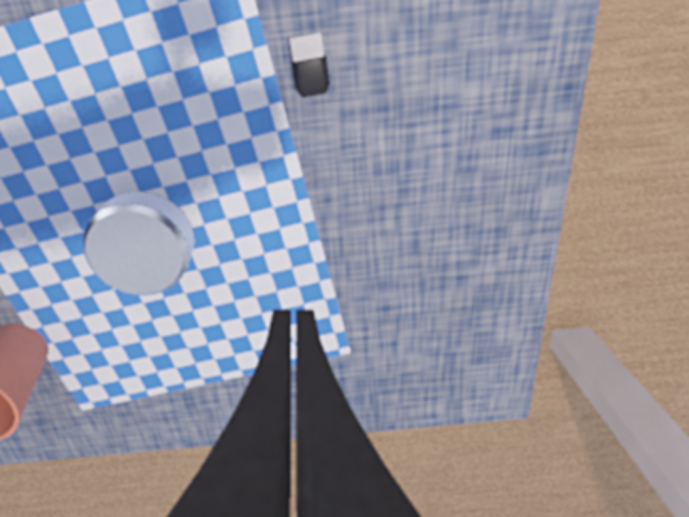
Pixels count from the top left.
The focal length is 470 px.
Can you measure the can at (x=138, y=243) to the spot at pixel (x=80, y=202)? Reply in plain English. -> About 69 mm apart.
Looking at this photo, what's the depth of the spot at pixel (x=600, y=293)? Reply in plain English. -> Looks like 1577 mm.
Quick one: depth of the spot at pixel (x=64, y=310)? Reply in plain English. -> It's about 428 mm away.
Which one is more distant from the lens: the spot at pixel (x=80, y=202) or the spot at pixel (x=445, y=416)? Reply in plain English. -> That's the spot at pixel (x=445, y=416).
